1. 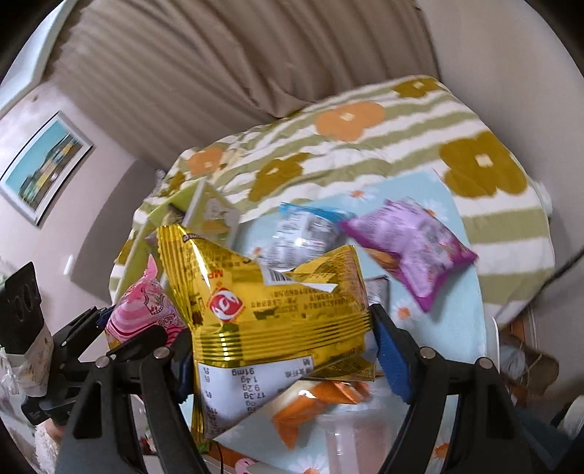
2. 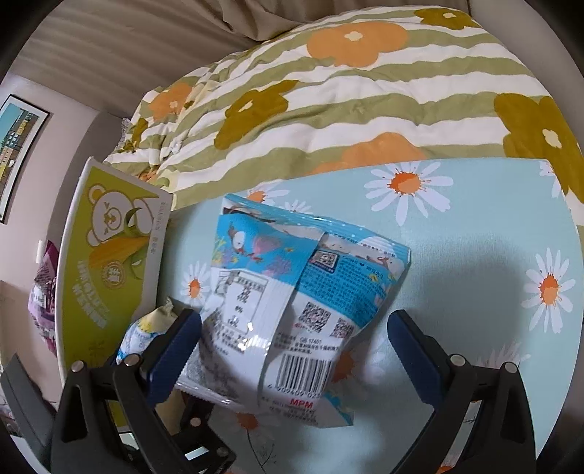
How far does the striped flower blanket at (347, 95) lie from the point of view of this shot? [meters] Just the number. 0.380
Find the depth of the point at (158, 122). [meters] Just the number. 0.758
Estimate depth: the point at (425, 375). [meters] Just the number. 0.064
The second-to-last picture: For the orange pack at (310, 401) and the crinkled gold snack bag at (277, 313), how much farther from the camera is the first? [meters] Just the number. 0.100
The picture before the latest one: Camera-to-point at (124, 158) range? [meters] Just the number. 1.290
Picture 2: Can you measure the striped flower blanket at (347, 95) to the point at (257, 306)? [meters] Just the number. 0.469
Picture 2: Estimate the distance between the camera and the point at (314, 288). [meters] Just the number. 0.092
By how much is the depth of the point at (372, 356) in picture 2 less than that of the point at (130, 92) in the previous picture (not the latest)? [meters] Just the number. 0.809
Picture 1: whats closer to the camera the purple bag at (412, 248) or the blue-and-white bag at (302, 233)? purple bag
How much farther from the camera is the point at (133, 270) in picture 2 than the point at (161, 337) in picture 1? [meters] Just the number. 0.053
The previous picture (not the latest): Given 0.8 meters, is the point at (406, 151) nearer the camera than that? Yep.
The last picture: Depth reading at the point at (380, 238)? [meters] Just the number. 0.123
